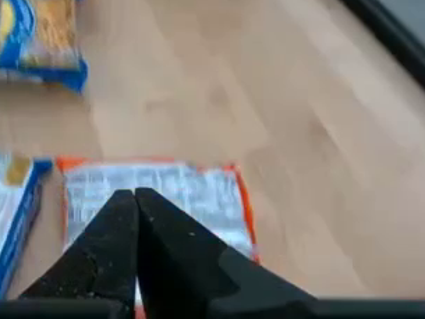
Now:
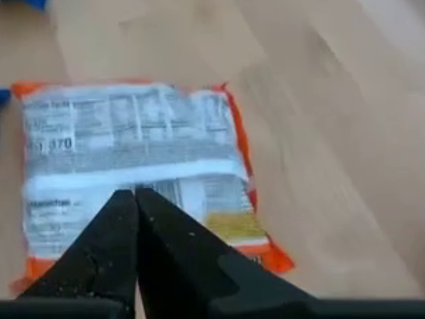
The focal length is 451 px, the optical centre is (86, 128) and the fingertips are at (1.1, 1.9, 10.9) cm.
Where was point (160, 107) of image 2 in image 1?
[180, 183]
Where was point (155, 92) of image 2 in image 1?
[175, 170]
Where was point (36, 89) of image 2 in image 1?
[76, 164]
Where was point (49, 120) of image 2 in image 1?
[86, 191]
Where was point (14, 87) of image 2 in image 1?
[57, 161]
